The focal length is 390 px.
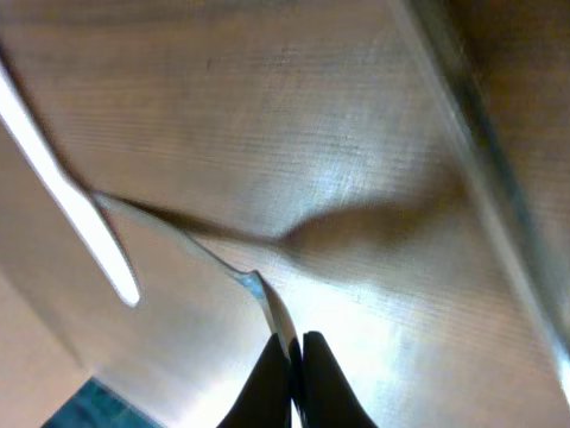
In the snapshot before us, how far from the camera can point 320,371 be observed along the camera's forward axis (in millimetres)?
71

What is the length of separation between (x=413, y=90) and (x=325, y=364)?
0.172 ft

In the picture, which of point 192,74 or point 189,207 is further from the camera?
point 189,207

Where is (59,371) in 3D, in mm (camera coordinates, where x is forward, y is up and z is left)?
(495, -199, 284)

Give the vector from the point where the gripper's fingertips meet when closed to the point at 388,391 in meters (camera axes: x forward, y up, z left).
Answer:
(0.026, -0.023, -0.030)

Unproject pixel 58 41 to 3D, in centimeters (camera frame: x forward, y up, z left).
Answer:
(11.7, 5.2, 6.7)

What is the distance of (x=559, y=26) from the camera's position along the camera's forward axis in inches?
1.89

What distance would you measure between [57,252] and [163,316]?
0.101m

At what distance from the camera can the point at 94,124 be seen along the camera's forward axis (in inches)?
5.22

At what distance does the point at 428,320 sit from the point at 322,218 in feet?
0.118

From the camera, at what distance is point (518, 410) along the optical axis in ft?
0.301

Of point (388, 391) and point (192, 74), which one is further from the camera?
point (388, 391)

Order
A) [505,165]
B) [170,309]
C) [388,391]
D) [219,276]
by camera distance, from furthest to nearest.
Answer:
[170,309] → [219,276] → [388,391] → [505,165]

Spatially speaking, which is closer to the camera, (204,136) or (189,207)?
(204,136)

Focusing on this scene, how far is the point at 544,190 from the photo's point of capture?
0.060m

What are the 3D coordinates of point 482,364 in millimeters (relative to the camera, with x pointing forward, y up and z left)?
(90, -36, -48)

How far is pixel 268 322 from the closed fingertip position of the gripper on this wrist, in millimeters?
47

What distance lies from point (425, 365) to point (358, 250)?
0.040 meters

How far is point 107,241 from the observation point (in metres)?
0.184

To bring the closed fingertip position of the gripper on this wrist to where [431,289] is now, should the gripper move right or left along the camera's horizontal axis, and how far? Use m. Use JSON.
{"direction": "right", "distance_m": 0.030}

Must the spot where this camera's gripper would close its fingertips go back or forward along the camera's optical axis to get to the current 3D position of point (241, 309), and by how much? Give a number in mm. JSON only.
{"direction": "forward", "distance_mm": 53}

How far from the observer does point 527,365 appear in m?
0.082

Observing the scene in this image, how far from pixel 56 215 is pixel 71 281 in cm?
8.5

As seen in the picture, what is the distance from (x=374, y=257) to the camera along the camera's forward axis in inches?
3.60

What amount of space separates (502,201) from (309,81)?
0.137ft

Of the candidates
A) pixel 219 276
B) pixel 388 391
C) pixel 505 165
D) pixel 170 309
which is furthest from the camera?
pixel 170 309

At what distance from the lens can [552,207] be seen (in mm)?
61
